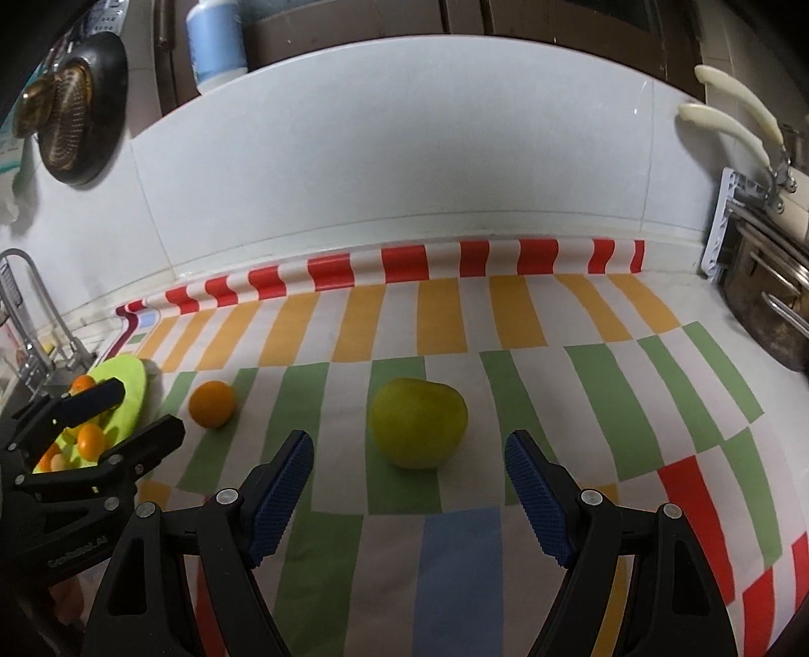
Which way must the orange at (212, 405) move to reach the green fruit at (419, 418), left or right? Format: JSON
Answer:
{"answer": "right"}
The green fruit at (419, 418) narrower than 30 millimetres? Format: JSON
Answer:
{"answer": false}
